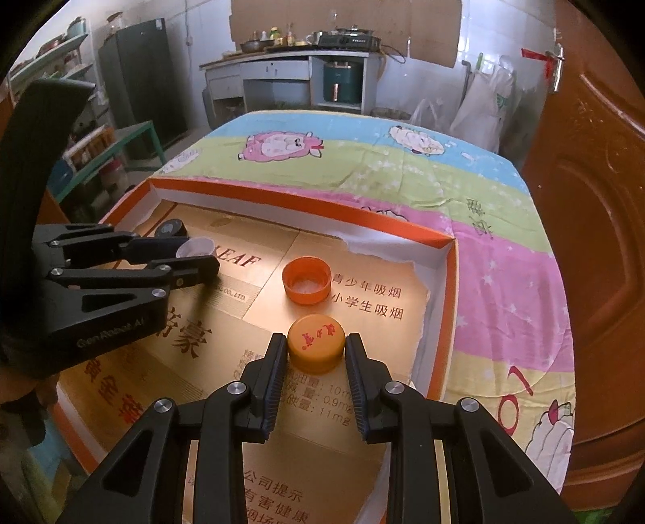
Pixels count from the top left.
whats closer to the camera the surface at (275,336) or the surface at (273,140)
The surface at (275,336)

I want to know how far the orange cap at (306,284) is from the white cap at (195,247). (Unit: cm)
Approx. 8.8 cm

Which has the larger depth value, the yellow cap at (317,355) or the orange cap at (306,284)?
The orange cap

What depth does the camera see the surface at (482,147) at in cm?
Approx. 87.2 cm

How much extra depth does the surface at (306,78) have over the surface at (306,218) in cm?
Approx. 96.2 cm

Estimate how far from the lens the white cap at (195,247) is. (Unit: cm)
Approx. 17.0 cm

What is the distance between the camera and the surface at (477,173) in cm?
Approx. 26.8 cm

